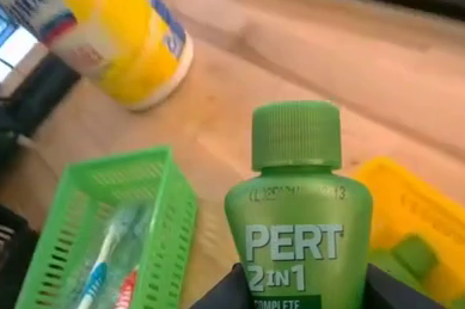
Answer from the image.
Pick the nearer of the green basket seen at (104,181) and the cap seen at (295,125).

The cap

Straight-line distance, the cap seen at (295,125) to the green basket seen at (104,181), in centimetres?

27.0 cm

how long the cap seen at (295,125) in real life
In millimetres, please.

21 mm

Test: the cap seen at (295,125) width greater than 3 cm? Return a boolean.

False

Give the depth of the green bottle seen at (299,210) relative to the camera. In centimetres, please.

8.5 cm

